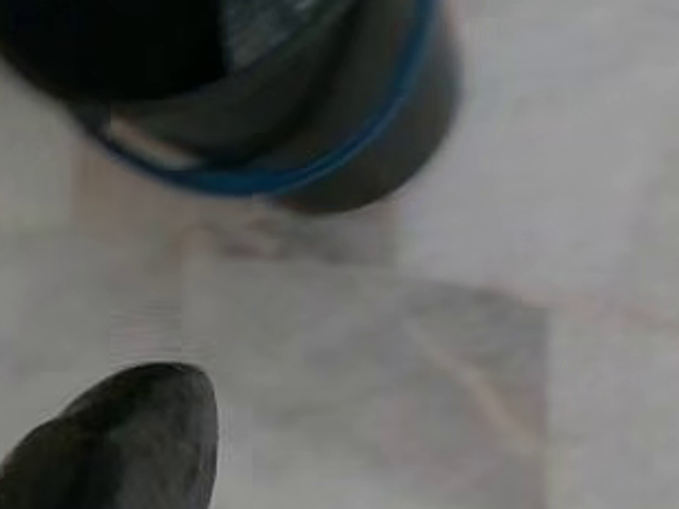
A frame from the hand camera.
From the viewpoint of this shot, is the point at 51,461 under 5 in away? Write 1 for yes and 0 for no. 1
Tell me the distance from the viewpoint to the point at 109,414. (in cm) about 7.9 cm
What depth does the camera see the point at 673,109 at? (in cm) about 69.5 cm
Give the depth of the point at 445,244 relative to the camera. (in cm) about 72.6 cm
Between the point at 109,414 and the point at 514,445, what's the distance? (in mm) about 614 mm
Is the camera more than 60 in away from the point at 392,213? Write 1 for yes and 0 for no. 0
